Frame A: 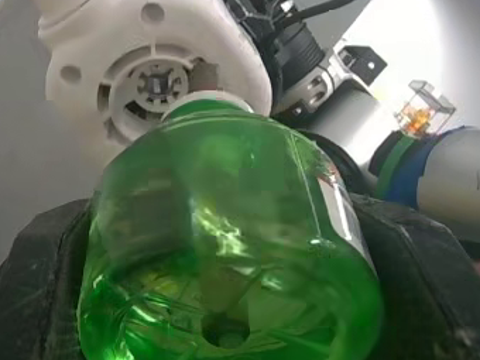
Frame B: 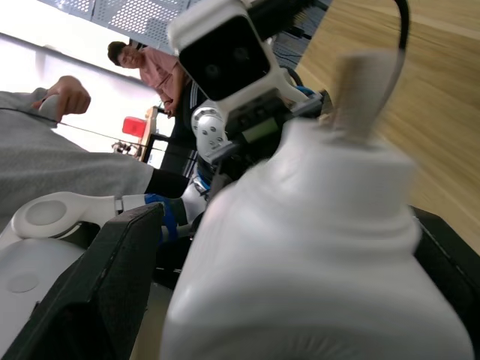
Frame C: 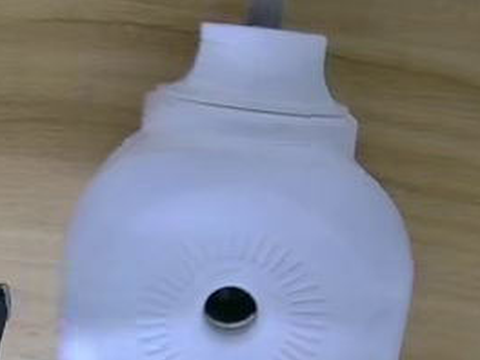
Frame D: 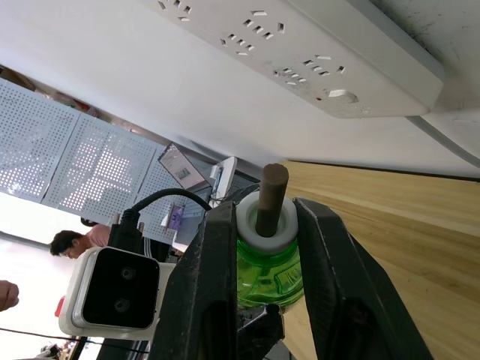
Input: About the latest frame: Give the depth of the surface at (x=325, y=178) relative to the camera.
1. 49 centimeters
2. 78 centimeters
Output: 1
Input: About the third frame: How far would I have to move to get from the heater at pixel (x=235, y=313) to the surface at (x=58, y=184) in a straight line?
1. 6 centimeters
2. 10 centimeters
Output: 1
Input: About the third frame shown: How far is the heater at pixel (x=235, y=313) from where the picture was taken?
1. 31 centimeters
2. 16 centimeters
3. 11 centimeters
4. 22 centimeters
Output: 3
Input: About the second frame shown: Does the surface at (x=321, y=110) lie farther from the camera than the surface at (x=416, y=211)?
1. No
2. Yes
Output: 2
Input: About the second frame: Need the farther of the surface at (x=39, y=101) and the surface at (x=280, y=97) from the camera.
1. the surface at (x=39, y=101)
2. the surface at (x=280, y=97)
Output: 1
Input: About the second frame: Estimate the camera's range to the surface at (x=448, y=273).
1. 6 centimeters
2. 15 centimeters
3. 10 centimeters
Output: 1
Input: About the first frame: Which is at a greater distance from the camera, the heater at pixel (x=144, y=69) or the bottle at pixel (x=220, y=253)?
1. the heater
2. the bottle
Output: 1
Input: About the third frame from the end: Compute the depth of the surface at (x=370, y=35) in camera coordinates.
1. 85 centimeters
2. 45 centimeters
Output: 2
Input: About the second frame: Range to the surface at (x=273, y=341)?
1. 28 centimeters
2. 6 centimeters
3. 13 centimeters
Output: 2
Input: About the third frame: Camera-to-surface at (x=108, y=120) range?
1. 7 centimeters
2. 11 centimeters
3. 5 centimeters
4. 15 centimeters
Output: 4
